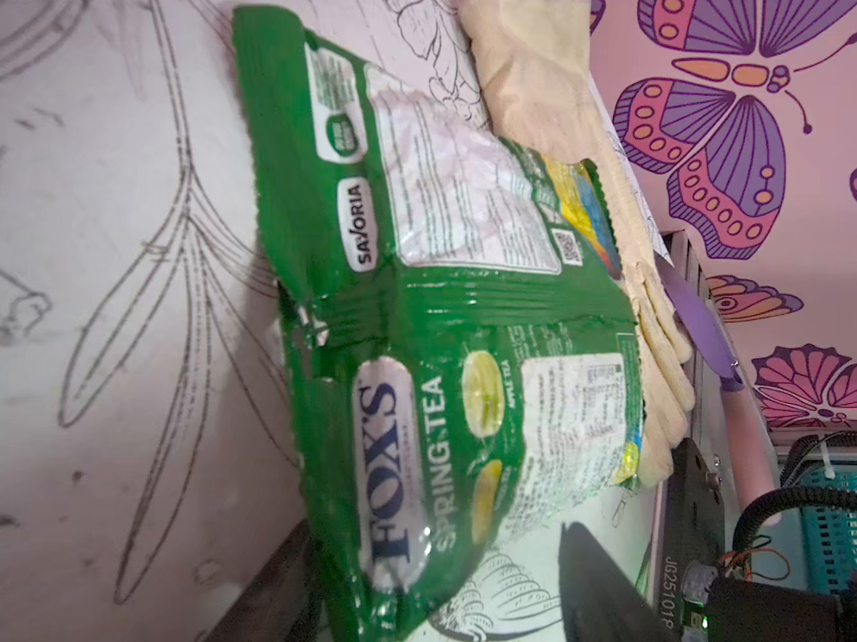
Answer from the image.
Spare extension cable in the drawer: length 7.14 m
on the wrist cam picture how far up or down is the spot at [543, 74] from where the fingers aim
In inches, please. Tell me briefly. Just 3.3 inches up.
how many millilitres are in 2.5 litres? There are 2500 millilitres in 2.5 litres.
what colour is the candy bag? The candy bag is mostly green.
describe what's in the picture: A shiny snack packet lies on a surface with line-drawn leaves, with cream gloves behind it, butterfly-patterned pink backing, and some electronics and cabling at the right.
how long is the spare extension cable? The spare extension cable is 7.14 m long.
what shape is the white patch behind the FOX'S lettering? A long rounded bar
